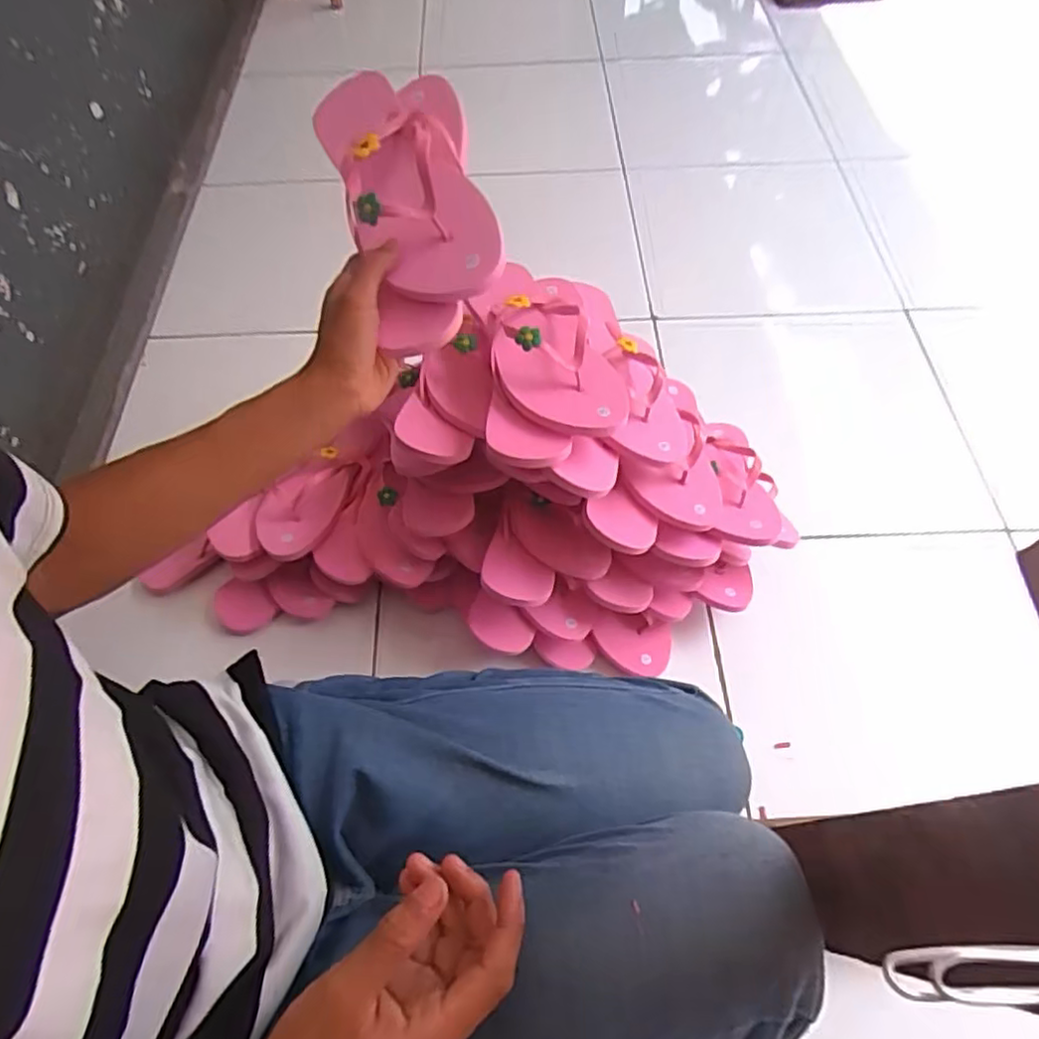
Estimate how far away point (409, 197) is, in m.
0.463
